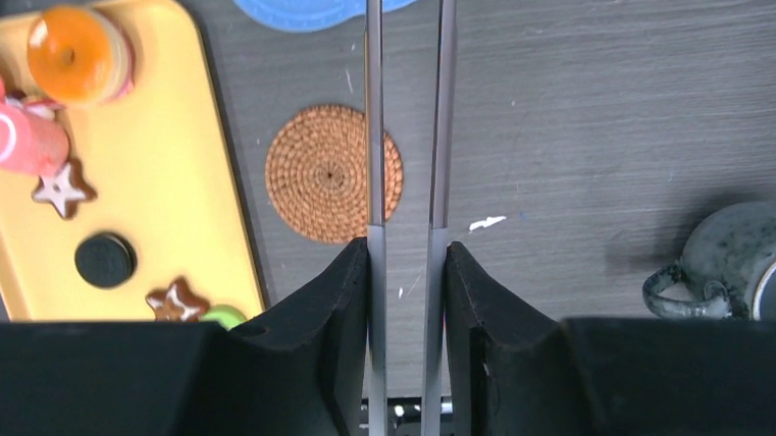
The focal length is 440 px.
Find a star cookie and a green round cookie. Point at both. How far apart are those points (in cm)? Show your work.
Star cookie: pixel (64, 188), depth ≈ 34.4 cm
Green round cookie: pixel (226, 311), depth ≈ 36.4 cm
Difference in the image plane ≈ 15.7 cm
Depth difference = 36.4 − 34.4 = 2.0 cm
Straight-line distance = √(difference in the image plane² + depth difference²) = √(15.7² + 2.0²) = 15.8 cm
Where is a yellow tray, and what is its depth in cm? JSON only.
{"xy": [148, 140], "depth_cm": 34.3}
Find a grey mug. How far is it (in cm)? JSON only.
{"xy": [764, 267], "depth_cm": 25.3}
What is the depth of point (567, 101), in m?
0.323
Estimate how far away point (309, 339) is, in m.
0.064
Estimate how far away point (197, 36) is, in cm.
31.8
